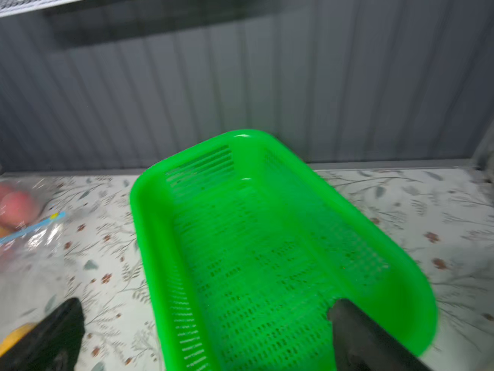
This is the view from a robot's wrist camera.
The green perforated basket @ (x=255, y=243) is at a depth of 42cm.
The lateral move that lines the hand up with the green perforated basket is 7cm right.
